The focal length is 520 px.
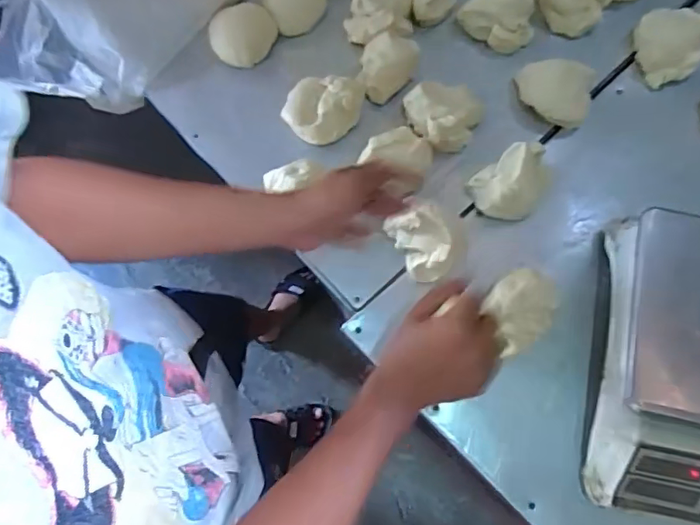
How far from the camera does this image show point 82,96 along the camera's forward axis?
2.638 ft

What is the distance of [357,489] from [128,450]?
0.191 m

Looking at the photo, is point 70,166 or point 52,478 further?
point 70,166

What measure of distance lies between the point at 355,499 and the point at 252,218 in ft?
0.840

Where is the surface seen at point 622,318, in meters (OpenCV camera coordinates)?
(0.309, 0.064, 0.594)

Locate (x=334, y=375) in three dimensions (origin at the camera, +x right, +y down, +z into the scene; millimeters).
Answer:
(-43, 303, 1414)

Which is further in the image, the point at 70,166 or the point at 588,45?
the point at 588,45

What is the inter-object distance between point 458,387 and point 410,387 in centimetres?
4.3

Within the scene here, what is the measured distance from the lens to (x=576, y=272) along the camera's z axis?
26.42 inches

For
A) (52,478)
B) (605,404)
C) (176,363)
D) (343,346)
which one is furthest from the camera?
(343,346)

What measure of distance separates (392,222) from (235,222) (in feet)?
0.800

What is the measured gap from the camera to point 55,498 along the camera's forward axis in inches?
9.99

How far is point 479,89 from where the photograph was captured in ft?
2.481

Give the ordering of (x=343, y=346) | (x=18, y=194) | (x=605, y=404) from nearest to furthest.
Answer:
(x=18, y=194) < (x=605, y=404) < (x=343, y=346)

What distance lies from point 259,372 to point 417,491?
508 mm

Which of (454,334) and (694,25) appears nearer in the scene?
(454,334)

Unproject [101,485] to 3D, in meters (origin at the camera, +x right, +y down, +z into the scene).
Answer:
(-0.141, 0.127, 0.298)

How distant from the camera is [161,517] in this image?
351mm

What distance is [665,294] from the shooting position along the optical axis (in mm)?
616

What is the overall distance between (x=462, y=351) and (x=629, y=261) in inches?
11.33

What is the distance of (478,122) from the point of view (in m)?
0.722

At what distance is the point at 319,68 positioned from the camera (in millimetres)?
765

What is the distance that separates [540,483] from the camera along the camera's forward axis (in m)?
0.611
